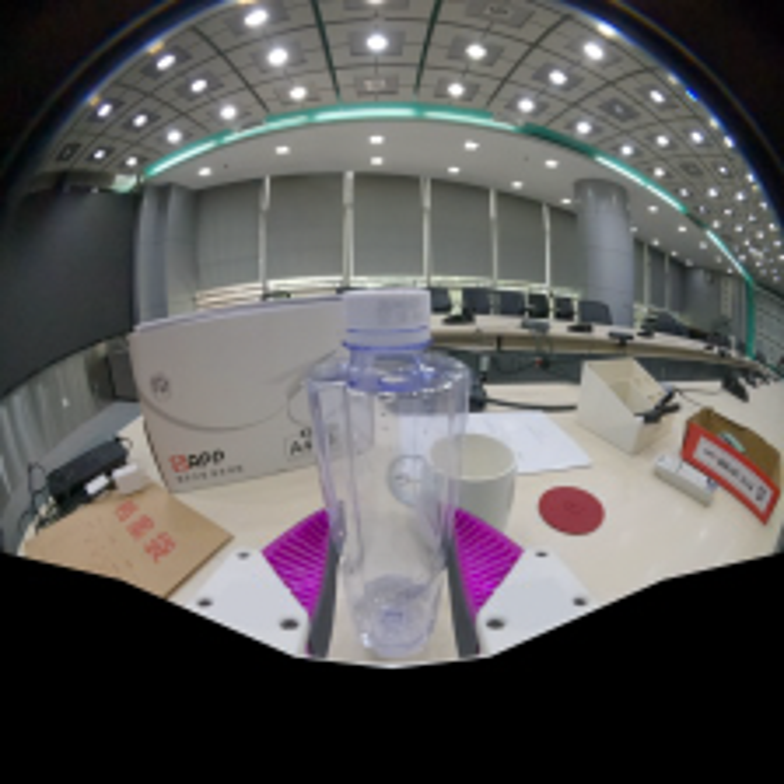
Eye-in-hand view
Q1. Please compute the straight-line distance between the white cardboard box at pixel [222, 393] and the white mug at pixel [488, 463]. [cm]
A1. 31 centimetres

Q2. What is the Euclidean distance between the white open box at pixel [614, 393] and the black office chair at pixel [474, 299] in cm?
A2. 511 centimetres

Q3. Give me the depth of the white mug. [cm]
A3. 28 centimetres

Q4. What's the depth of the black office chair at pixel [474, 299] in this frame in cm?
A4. 515 centimetres

